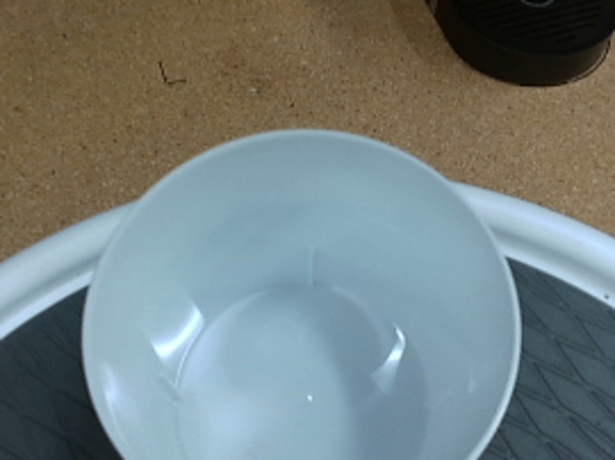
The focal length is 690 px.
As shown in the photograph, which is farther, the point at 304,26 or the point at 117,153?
the point at 304,26

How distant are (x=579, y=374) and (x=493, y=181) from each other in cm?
25.3

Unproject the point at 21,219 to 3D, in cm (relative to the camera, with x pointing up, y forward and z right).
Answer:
(0.6, 41.6, -16.7)

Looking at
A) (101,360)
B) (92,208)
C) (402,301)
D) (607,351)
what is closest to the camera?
(101,360)

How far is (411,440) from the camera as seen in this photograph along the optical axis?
17.4 centimetres

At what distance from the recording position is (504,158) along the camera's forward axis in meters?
0.442

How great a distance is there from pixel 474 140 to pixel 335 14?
139 mm

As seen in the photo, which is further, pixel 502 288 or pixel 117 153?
pixel 117 153

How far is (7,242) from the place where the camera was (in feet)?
1.341

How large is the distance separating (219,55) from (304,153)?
36.3 centimetres

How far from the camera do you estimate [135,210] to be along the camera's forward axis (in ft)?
0.408

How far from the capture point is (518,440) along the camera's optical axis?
0.608 feet

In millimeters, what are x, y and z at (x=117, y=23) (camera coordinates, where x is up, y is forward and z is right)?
(142, 492, -131)

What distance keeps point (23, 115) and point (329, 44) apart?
0.674 ft

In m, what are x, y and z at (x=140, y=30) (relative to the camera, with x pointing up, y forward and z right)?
(0.137, 0.490, -0.115)

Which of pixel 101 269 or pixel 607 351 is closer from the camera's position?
pixel 101 269

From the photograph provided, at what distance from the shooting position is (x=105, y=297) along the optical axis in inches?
4.77

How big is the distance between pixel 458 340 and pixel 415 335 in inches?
1.13

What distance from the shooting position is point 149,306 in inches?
5.74

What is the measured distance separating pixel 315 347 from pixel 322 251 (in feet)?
0.095

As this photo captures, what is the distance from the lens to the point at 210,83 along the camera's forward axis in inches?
18.44

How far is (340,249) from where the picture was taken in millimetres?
170

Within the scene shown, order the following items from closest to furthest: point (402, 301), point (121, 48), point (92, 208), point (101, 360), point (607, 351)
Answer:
point (101, 360), point (402, 301), point (607, 351), point (92, 208), point (121, 48)
